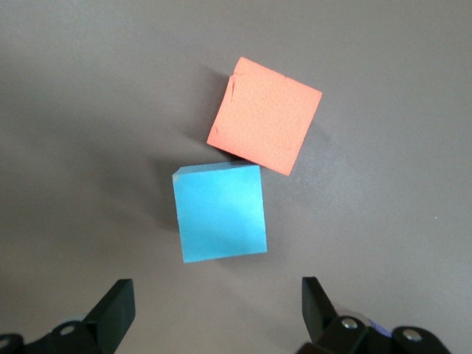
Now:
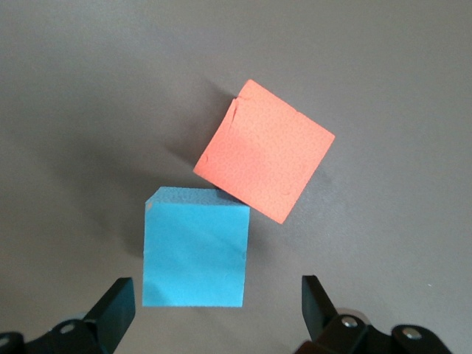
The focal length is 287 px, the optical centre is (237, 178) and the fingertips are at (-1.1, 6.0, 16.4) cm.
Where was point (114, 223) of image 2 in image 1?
[147, 204]
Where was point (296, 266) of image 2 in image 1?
[311, 219]
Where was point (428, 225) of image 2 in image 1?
[426, 163]
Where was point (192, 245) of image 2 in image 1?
[217, 205]
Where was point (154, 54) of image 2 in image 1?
[155, 52]
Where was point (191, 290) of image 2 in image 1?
[222, 243]
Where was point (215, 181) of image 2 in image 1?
[227, 148]
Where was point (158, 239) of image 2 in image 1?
[188, 204]
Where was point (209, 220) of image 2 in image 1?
[227, 182]
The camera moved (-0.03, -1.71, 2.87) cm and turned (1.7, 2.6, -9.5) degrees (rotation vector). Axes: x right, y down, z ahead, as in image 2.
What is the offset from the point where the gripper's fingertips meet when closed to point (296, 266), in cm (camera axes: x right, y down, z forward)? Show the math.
Match in image 1: (311, 219)
Lens distortion: small
With the camera's turn undone = (311, 219) rotated by (-1.7, -2.6, 9.5) degrees = (289, 238)
Disparity in y = 238 - 266 = -28 px
Pixels from centre = 238 - 178 = 60 px
Depth = (focal length × move down - pixels from centre × move ahead) / disparity = (287 × (-1.71) - 60 × 2.87) / (-28) = (-490.77 - 172.2) / (-28) = -662.97 / (-28) = 23.7 cm
Right of the camera = (x - centre x) × depth / focal length = (296 - 237) × 23.7 / 287 = 4.9 cm
Down from the camera = (y - centre y) × depth / focal length = (266 - 178) × 23.7 / 287 = 7.3 cm
Offset = (right, down, depth) - fingertips = (4.9, 7.3, 23.7) - (-1.1, 6.0, 16.4) = (6.0, 1.3, 7.3) cm
Between the fingers? no
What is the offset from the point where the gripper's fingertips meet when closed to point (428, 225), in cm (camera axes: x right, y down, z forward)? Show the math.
Match in image 1: (426, 163)
Lens distortion: small
With the camera's turn undone = (426, 163) rotated by (-1.7, -2.6, 9.5) degrees = (407, 201)
Disparity in y = 201 - 225 = -24 px
Pixels from centre = 201 - 178 = 23 px
Depth = (focal length × move down - pixels from centre × move ahead) / disparity = (287 × (-1.71) - 23 × 2.87) / (-24) = (-490.77 - 66.01) / (-24) = -556.78 / (-24) = 23.2 cm
Right of the camera ≈ 15.6 cm
Down from the camera ≈ 3.9 cm
Offset = (right, down, depth) - fingertips = (15.6, 3.9, 23.2) - (-1.1, 6.0, 16.4) = (16.7, -2.1, 6.8) cm
Between the fingers? no
